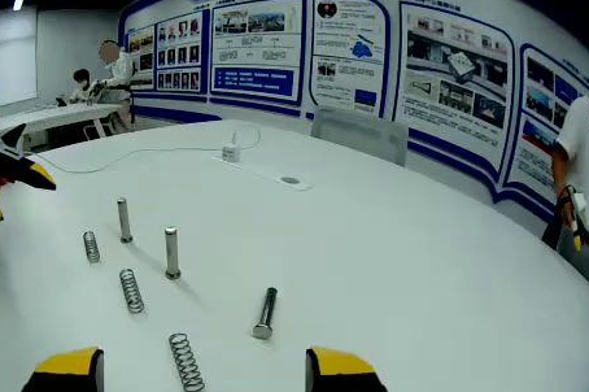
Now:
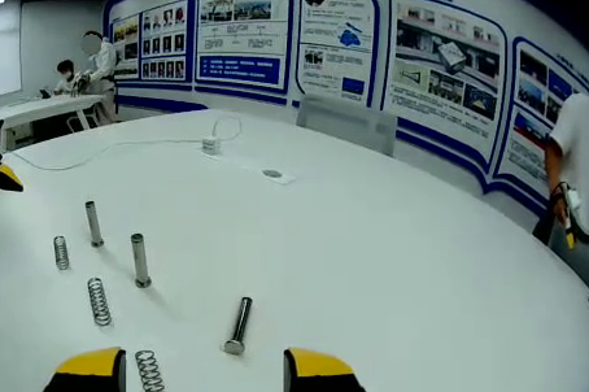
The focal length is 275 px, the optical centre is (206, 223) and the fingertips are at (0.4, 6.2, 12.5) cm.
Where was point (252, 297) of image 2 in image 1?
[277, 288]
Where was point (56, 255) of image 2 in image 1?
[86, 248]
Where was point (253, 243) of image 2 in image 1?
[274, 242]
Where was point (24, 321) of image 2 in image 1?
[53, 309]
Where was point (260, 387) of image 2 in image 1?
[283, 376]
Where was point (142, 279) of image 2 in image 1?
[172, 271]
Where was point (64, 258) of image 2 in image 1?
[94, 252]
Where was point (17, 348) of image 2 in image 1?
[46, 334]
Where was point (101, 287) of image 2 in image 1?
[134, 277]
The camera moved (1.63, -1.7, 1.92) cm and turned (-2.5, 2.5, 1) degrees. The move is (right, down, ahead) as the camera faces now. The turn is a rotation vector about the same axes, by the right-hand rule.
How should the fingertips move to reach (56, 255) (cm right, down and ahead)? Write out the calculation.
Same point in image 1: (86, 248)
Lens distortion: too large to triangulate
Depth by eye ≈ 28.4 cm
Right of the camera ≈ -17.4 cm
Down from the camera ≈ 3.7 cm
Offset = (right, down, depth) − fingertips = (-17.4, 3.7, 28.4) − (0.4, 6.2, 12.5) = (-17.8, -2.5, 15.9) cm
Between the fingers? no
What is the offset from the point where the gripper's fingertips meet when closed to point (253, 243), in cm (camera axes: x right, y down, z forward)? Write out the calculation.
Same point in image 1: (274, 242)
Lens distortion: small
Corrected for the turn = (274, 242) rotated by (2.5, -2.5, -1) degrees = (261, 229)
Parallax in y = 229 − 243 = -14 px
Pixels from centre = 229 − 223 = 6 px
Depth = (focal length × move down − pixels from centre × move ahead) / parallax = (275 × (-1.7) − 6 × 1.92) / (-14) = (-467.5 − 11.52) / (-14) = -479.02 / (-14) = 34.2 cm
Right of the camera = (x − centre x) × depth / focal length = (253 − 206) × 34.2 / 275 = 5.8 cm
Down from the camera = (y − centre y) × depth / focal length = (243 − 223) × 34.2 / 275 = 2.5 cm
Offset = (right, down, depth) − fingertips = (5.8, 2.5, 34.2) − (0.4, 6.2, 12.5) = (5.4, -3.7, 21.7) cm
Between the fingers? no
